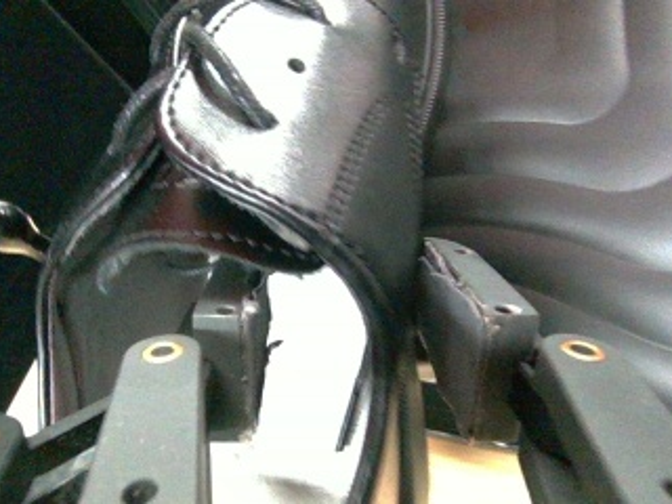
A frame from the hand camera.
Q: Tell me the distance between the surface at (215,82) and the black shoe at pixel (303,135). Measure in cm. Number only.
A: 1.8
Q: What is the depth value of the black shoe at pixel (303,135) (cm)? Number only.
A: 8.2
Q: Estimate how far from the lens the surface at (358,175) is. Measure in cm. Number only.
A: 8.4
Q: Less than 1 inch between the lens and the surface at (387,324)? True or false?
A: false
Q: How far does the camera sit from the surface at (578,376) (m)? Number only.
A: 0.063
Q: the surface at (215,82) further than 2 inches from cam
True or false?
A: true
